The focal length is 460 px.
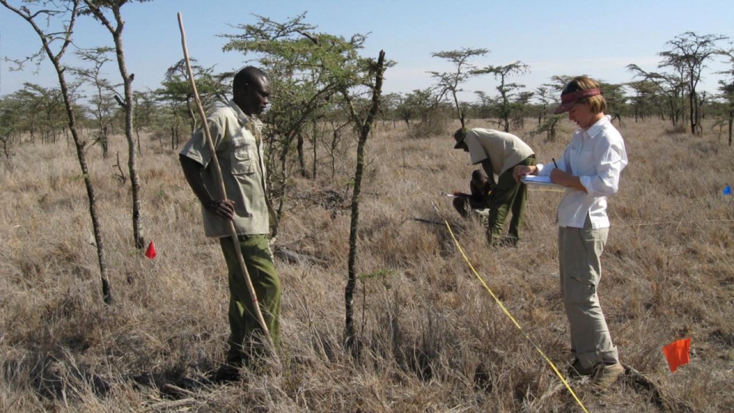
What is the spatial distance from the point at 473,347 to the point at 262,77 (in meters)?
1.91

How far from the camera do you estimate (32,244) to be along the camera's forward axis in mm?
4961

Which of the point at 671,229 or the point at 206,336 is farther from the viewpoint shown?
the point at 671,229

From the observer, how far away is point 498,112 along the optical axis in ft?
66.4

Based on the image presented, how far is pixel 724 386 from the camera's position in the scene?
2.40 metres

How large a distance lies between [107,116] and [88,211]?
1658 centimetres

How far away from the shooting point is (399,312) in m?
2.84

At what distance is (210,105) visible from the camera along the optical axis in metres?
13.7

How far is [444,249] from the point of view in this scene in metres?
4.87

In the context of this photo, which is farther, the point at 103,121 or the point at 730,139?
the point at 103,121

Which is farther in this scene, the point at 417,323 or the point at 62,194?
the point at 62,194

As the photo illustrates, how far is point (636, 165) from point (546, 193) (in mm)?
3868

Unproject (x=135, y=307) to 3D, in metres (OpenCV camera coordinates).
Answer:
(-1.76, 0.77, 3.46)

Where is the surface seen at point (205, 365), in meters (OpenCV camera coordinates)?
(-0.98, 0.96, 2.76)

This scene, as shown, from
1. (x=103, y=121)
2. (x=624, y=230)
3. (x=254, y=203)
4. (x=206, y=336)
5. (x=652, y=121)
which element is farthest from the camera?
(x=652, y=121)

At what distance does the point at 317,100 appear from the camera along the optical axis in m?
3.07

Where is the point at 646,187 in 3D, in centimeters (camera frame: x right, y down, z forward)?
(427, -29, 696)

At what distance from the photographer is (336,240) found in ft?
16.5

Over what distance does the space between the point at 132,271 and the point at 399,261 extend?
247 centimetres

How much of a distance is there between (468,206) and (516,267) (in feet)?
5.14

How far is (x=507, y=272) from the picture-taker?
4145 millimetres

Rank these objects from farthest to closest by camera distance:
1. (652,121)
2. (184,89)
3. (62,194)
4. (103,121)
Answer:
(652,121) > (103,121) > (184,89) > (62,194)

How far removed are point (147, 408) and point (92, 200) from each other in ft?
6.42
